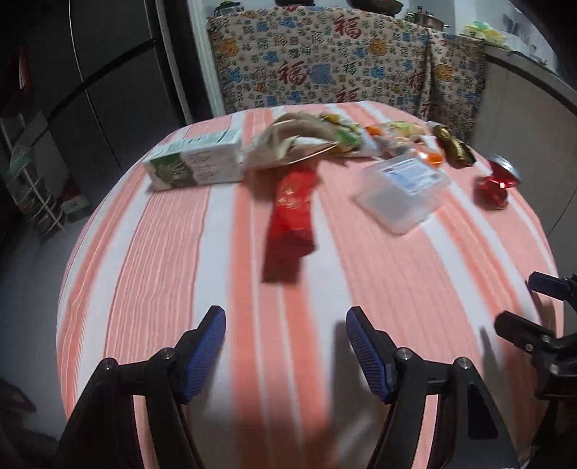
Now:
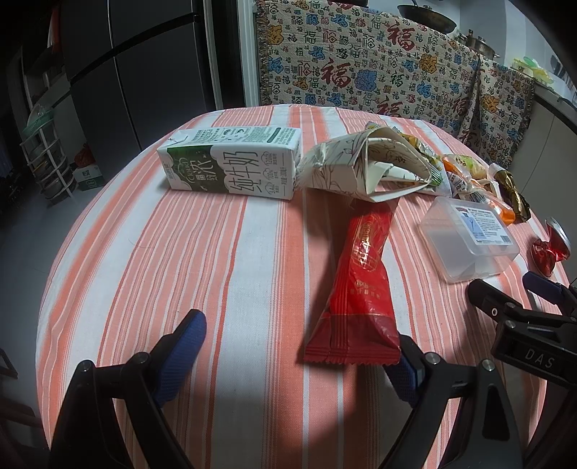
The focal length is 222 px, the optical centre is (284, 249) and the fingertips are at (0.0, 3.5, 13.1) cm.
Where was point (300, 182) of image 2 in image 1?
[244, 165]
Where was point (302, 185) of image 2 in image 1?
[245, 167]
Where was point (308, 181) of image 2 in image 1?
[249, 163]
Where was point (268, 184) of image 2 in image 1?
[223, 172]
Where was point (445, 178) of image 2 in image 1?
[369, 140]
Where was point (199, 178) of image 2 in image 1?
[175, 177]
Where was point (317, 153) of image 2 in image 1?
[252, 142]
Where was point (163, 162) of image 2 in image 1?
[148, 171]
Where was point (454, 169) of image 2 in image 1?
[380, 132]
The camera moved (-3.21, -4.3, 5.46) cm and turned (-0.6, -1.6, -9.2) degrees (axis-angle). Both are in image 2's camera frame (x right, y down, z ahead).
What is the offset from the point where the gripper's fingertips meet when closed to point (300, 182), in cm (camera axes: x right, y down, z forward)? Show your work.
Match in image 1: (244, 165)
Lens distortion: small
Without the rotation = (244, 165) rotated by (0.6, 1.6, 9.2) degrees = (264, 158)
Disparity in x = 264 − 300 = -36 px
Pixels from centre = 264 − 284 = -20 px
Depth = (focal length × move right − pixels from centre × move ahead) ÷ disparity = (222 × (-3.21) − (-20) × 5.46) ÷ (-36) = (-712.62 − (-109.2)) ÷ (-36) = -603.42 ÷ (-36) = 16.8 cm
Right of the camera ≈ 1.3 cm
Down from the camera ≈ -5.2 cm
From the fingertips = (right, down, depth) − fingertips = (1.3, -5.2, 16.8) − (0.0, 3.5, 13.1) = (1.3, -8.7, 3.7) cm
Is that point where the fingertips would close? no
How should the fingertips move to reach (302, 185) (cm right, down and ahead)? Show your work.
Match in image 1: (245, 167)
Lens distortion: too large to triangulate
Depth by eye ≈ 16.3 cm
Right of the camera = (x − centre x) × depth ÷ focal length = (302 − 284) × 16.3 ÷ 222 = 1.3 cm
Down from the camera = (y − centre y) × depth ÷ focal length = (185 − 249) × 16.3 ÷ 222 = -4.7 cm
From the fingertips = (right, down, depth) − fingertips = (1.3, -4.7, 16.3) − (0.0, 3.5, 13.1) = (1.3, -8.2, 3.2) cm
Is that point where the fingertips would close? no
